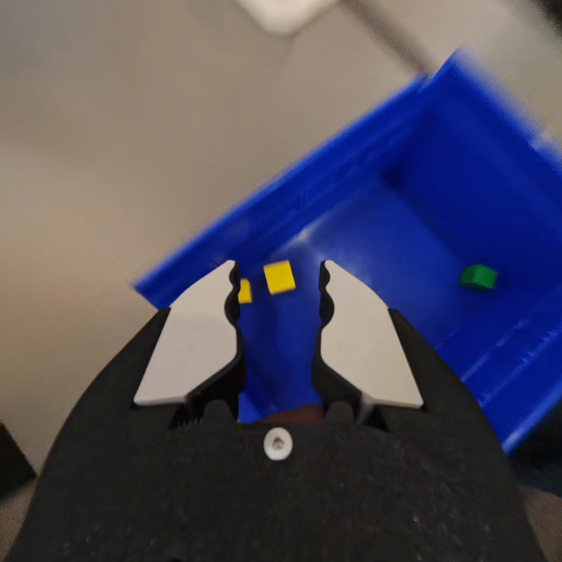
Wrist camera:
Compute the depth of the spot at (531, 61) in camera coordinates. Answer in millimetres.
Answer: Close to 293 millimetres.
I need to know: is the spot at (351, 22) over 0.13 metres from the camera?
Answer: yes
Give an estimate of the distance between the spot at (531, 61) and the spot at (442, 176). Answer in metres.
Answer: Looks like 0.240 metres.
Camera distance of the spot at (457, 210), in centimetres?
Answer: It's 23.6 centimetres away.
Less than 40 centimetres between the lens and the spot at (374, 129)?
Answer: yes
